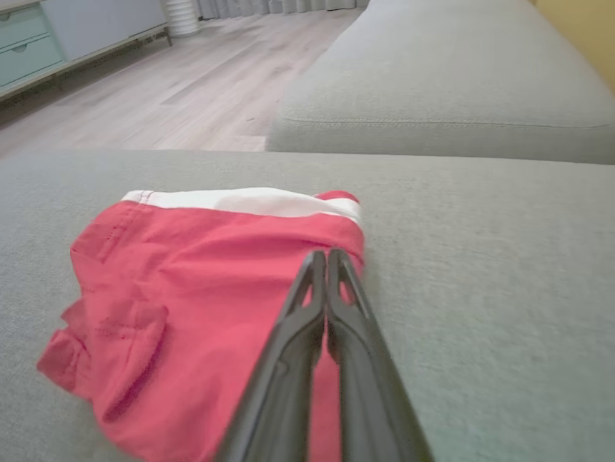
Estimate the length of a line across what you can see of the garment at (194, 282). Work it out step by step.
True size: about 14.3 cm
Edges: (93, 411), (269, 188)
Apparent size = sqrt((269 - 93)^2 + (411 - 188)^2) = 284 px
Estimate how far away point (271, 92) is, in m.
1.727
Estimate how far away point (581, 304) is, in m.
0.198
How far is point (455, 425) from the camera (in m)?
0.158
